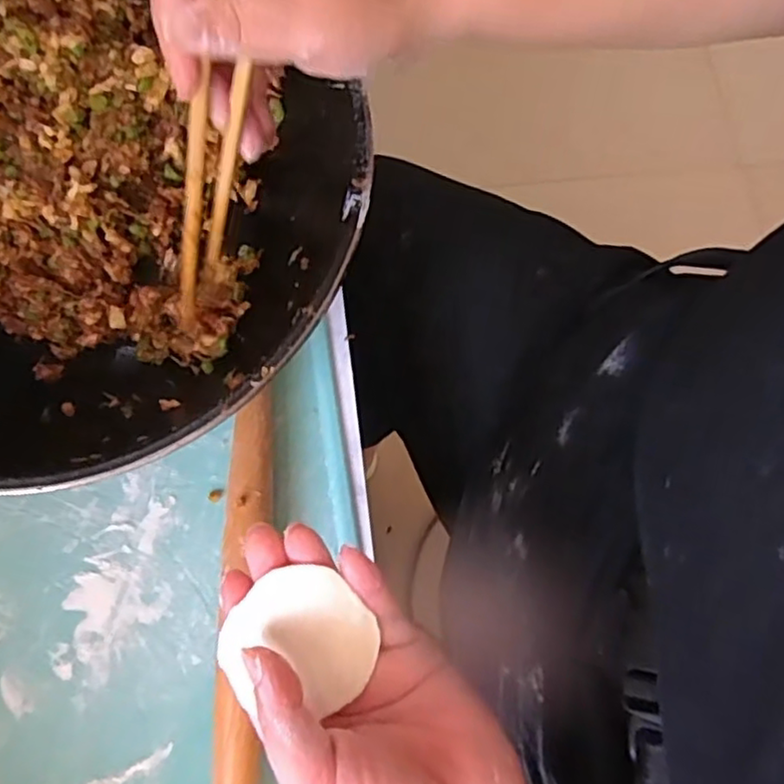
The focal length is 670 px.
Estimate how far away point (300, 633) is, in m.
0.247
